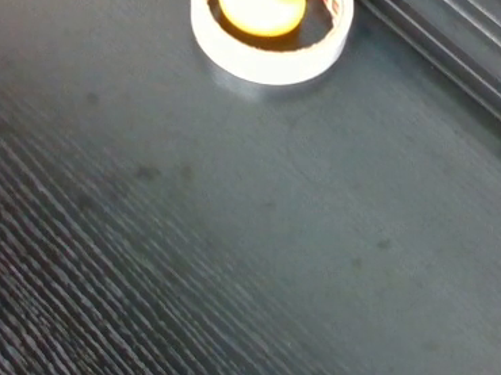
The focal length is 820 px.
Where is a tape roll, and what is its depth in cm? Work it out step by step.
Location: (264, 67)
Endpoints: (191, 10), (354, 10)
Size in pixels = 354 - 191 = 163 px
Actual size ~ 9.1 cm
Distance = focal length * actual size / size in pixels = 820 * 9.1 / 163 = 45.8 cm
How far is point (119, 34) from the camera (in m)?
0.46
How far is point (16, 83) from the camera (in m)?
0.44
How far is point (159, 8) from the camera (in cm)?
47.0
